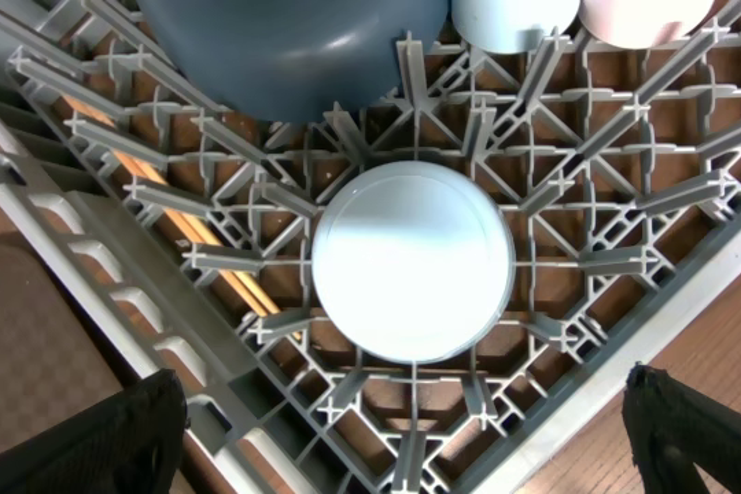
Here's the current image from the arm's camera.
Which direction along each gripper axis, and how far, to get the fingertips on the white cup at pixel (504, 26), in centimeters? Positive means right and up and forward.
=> [6.0, 7.9, 20.5]
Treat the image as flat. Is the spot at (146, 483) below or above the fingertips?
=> Below
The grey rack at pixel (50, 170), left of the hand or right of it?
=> left
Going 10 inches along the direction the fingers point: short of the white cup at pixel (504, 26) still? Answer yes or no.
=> No
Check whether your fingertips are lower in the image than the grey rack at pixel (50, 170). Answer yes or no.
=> Yes
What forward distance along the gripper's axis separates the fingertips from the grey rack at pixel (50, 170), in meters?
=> 0.212
